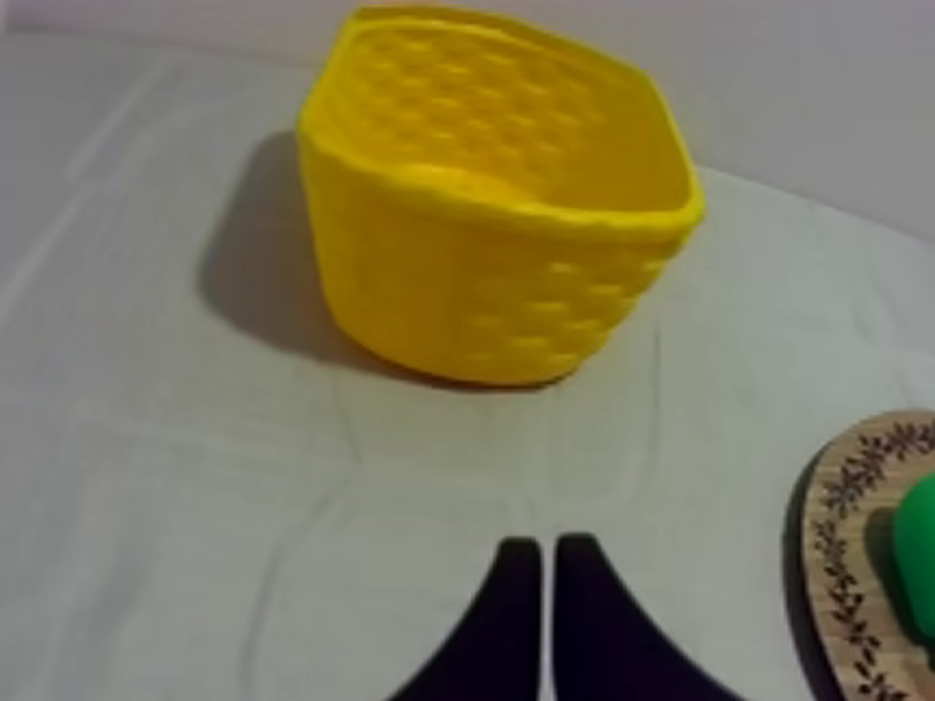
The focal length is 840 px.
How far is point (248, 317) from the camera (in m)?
0.417
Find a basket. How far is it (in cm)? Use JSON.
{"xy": [502, 94], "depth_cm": 51.9}
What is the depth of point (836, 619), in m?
0.355
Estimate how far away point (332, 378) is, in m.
0.402
